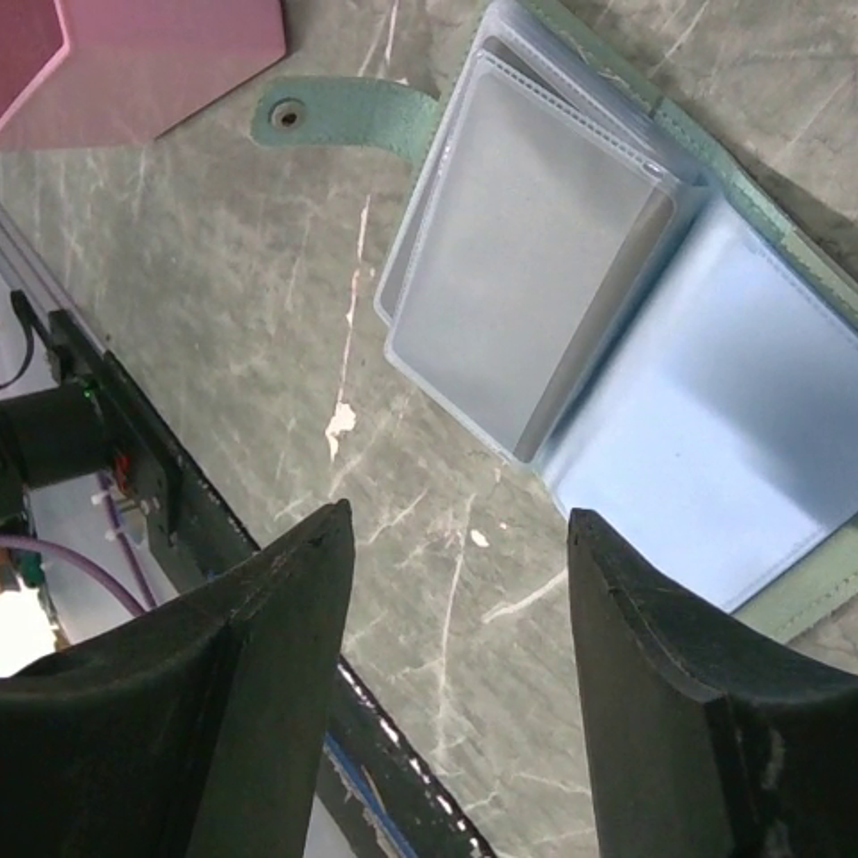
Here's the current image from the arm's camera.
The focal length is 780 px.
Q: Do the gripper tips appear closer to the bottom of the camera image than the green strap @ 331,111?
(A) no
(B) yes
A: B
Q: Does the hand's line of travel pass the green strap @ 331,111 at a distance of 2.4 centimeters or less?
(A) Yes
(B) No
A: B
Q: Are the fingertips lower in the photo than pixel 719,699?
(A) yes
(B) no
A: B
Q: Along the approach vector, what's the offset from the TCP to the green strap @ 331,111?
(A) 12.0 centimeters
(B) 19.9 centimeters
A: A
